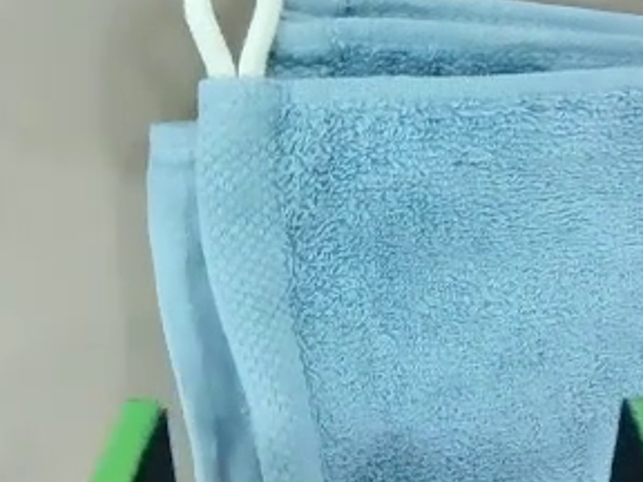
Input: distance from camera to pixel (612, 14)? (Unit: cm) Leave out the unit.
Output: 18.3
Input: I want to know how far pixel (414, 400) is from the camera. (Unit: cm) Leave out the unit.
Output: 18.1
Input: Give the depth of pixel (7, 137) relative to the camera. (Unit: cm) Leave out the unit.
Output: 19.5
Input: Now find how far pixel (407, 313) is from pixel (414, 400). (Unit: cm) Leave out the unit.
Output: 2.1
